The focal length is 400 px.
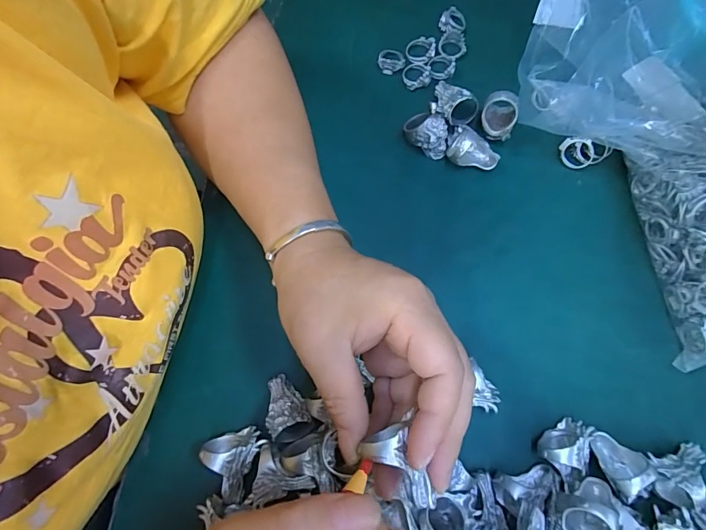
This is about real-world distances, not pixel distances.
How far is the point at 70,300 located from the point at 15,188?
0.186ft

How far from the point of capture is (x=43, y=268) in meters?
0.17

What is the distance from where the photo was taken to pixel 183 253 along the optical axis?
22.3 cm

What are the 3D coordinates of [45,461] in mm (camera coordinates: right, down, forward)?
(-134, 85, 178)

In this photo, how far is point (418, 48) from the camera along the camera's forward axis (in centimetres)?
32.5

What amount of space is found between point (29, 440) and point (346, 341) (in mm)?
140

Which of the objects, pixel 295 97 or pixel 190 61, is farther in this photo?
pixel 295 97

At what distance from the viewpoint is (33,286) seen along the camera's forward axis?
171mm

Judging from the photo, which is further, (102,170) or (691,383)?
(691,383)

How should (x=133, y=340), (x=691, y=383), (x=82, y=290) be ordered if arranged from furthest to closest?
1. (x=691, y=383)
2. (x=133, y=340)
3. (x=82, y=290)

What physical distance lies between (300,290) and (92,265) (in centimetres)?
9.4

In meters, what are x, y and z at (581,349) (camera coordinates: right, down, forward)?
(0.148, 0.055, 0.257)

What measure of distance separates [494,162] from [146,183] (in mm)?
225

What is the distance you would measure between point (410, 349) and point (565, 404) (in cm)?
14.2

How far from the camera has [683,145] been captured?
0.808 feet

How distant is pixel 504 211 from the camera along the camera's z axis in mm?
289

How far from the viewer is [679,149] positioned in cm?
24.8

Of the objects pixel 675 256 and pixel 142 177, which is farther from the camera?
pixel 675 256

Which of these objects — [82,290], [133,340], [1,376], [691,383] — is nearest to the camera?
[1,376]

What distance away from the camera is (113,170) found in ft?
0.57

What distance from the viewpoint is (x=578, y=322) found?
0.26 m

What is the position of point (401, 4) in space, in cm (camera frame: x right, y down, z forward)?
(4.3, -22.4, 34.5)

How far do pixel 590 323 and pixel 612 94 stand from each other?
0.16m
